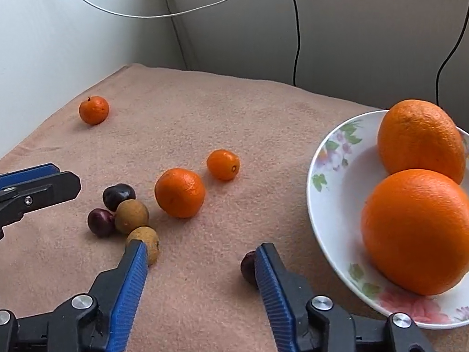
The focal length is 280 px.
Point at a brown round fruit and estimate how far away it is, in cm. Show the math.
Pixel: (131, 215)
Opposite edges: (114, 222), (146, 207)
Span in pixels = sqrt((146 - 114)**2 + (222 - 207)**2) = 35 px
True span ~ 2.8 cm
Depth = focal length * true span / span in pixels = 280 * 2.8 / 35 = 22.4 cm
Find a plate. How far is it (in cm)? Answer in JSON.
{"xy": [345, 170], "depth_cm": 18.5}
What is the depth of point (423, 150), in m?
0.129
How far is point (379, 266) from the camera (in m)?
0.126
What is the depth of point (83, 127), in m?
0.358
